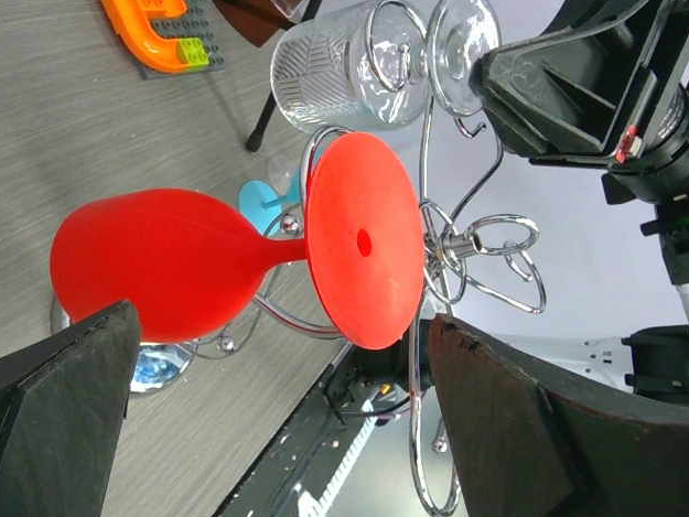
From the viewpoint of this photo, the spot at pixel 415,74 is 0.24 m away.
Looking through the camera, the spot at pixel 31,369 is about 0.08 m away.
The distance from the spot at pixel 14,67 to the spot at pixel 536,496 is 0.50 m.
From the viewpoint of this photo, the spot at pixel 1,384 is 0.08 m away.
